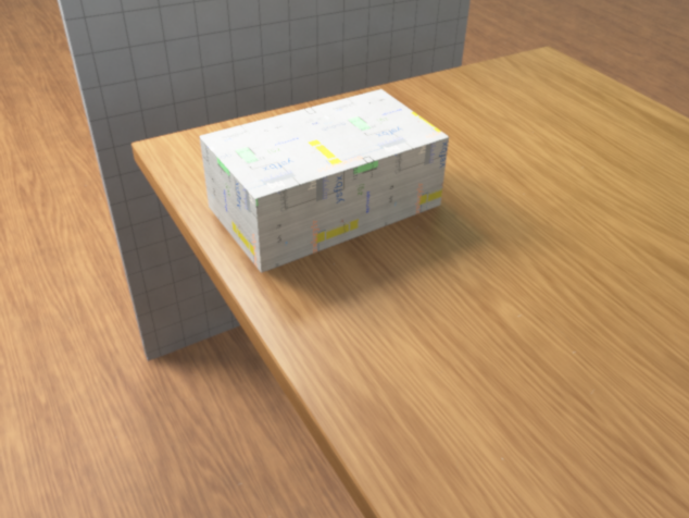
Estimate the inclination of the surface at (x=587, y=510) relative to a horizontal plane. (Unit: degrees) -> 0
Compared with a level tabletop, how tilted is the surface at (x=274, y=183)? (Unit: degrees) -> 0
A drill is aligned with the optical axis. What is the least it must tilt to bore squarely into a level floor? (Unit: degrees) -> 50
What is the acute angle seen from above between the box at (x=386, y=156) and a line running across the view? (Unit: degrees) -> 32
